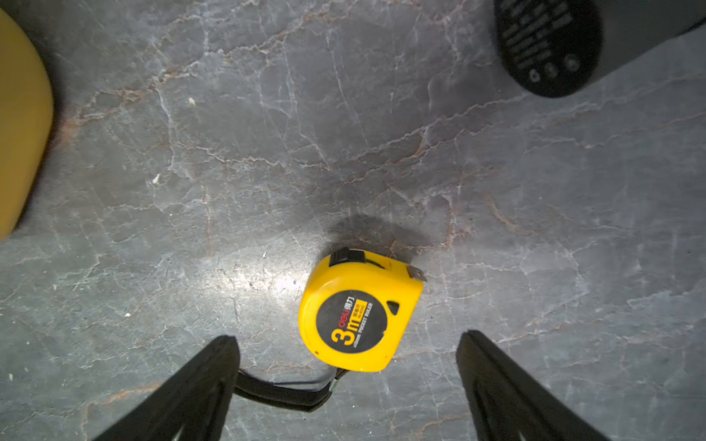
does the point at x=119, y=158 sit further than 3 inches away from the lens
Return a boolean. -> true
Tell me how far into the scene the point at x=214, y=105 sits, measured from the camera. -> 0.128 metres
